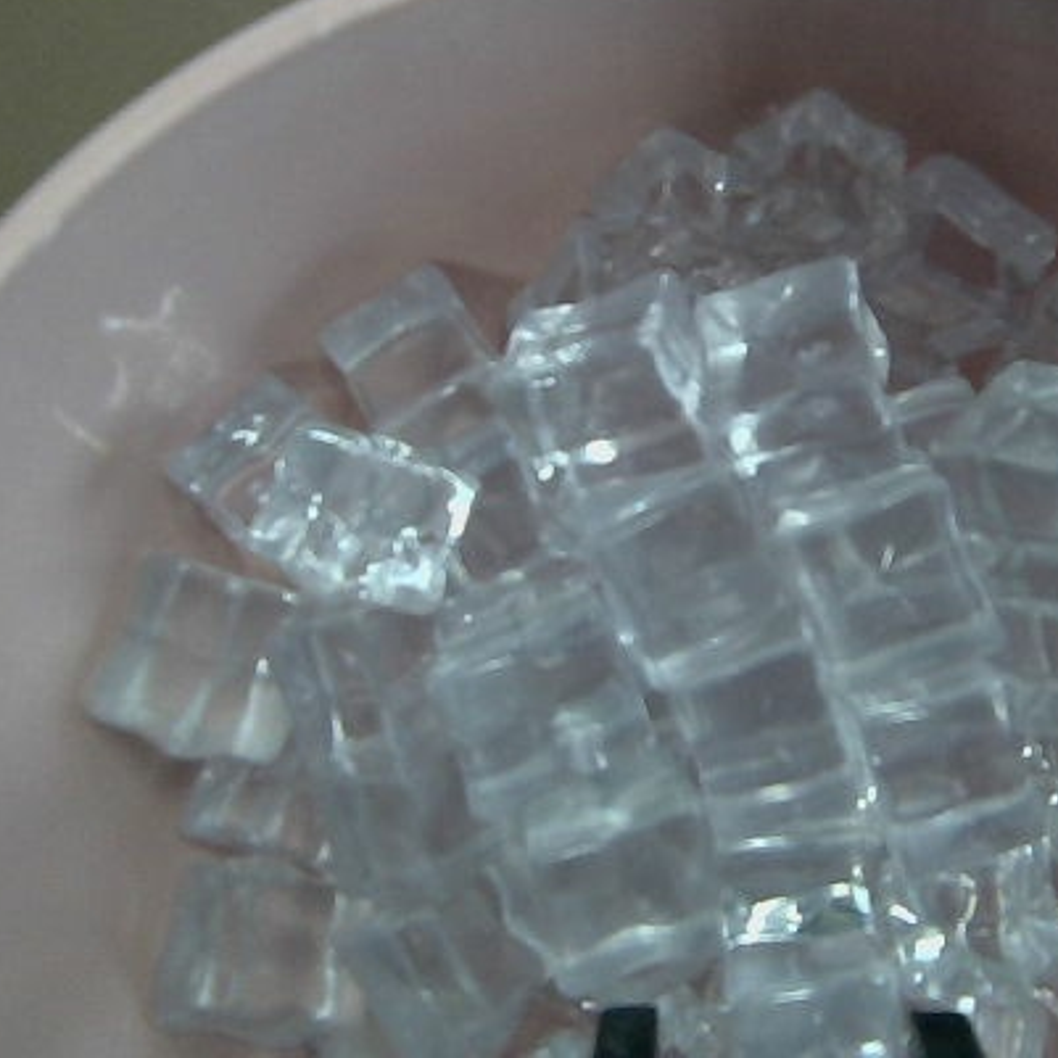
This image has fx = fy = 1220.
* **the ice near [186, 674] measured width:** 2.2 cm
* **the ice near [186, 674] depth estimate:** 16.7 cm
* **d(the ice near [186, 674], the bowl near [431, 109]):** 8.6 cm
